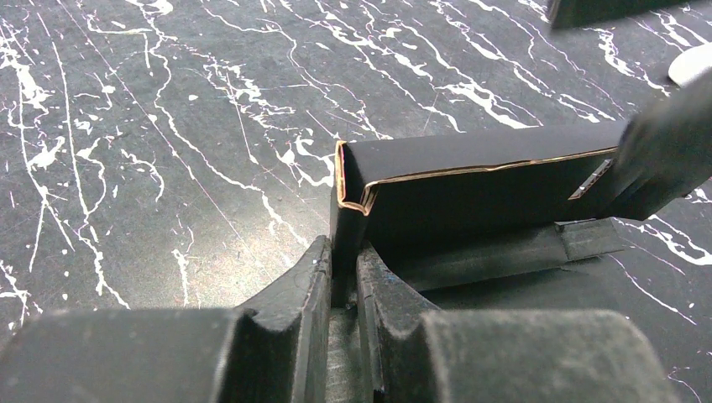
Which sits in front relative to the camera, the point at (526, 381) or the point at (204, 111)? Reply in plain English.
The nearer to the camera, of the point at (526, 381) and the point at (204, 111), is the point at (526, 381).

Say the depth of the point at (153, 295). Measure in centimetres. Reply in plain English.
The photo places the point at (153, 295) at a depth of 15.9 cm.

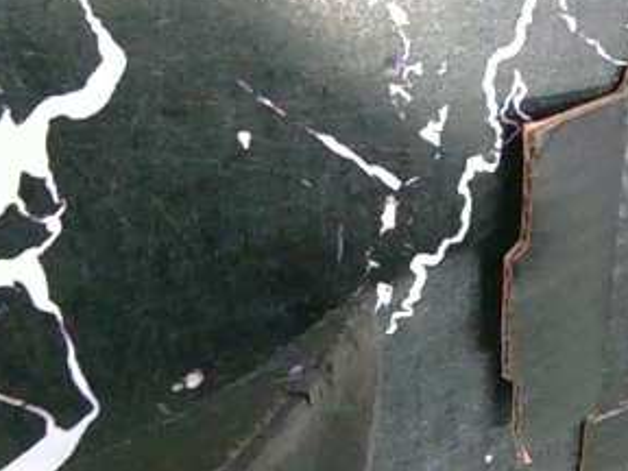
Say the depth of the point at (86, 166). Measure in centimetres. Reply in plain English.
The photo places the point at (86, 166) at a depth of 12.6 cm.

